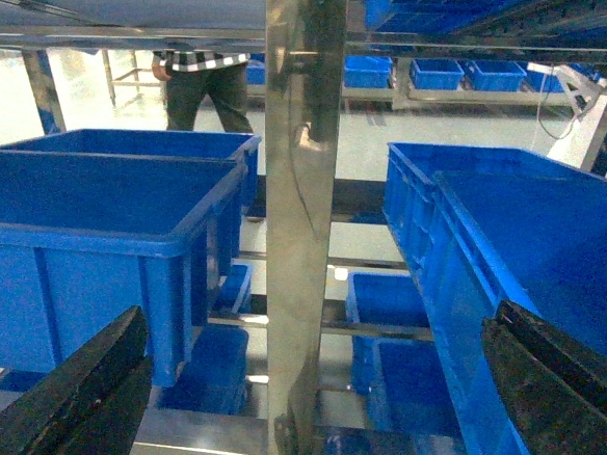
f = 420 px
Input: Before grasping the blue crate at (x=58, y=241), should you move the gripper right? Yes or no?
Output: no
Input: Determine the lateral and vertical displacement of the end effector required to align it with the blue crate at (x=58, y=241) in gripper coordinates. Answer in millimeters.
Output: Shift 205 millimeters to the left and 137 millimeters down.
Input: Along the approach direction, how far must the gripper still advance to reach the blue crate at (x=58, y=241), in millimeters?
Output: 231 millimeters ahead.
